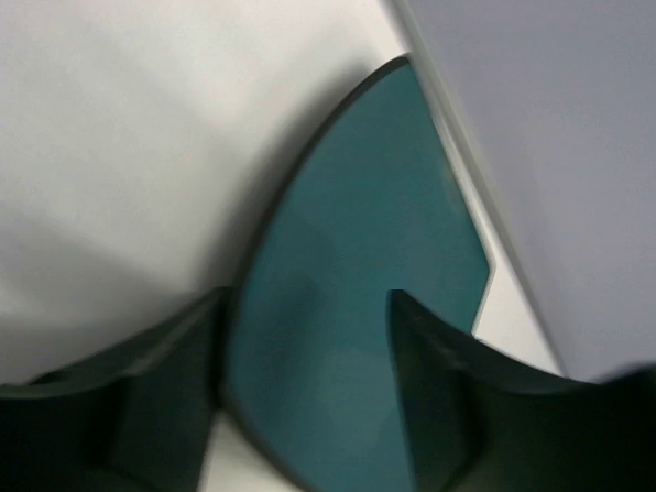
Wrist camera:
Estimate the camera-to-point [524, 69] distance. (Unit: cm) ~28.0 centimeters
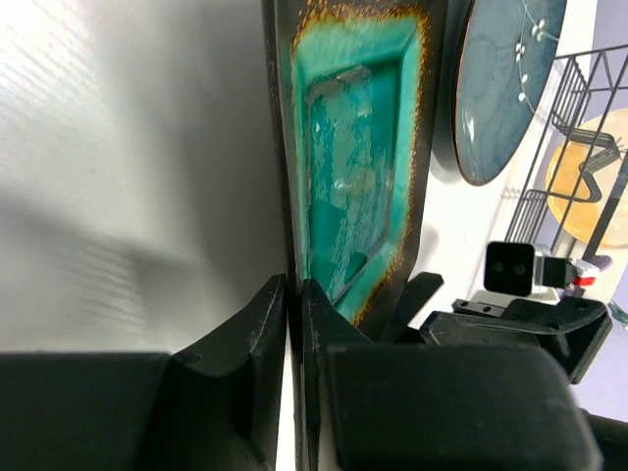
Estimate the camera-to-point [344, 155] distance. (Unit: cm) ~18.3 centimeters
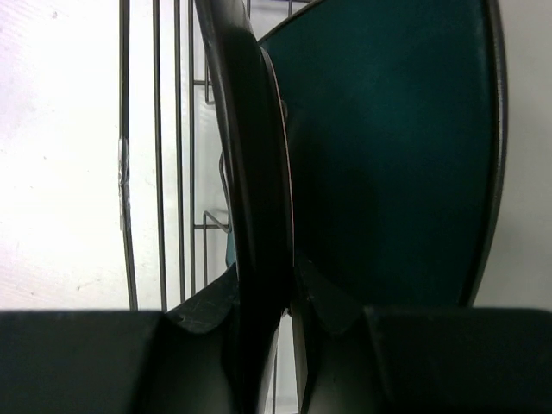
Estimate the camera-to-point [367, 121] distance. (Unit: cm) ~15.2 centimeters
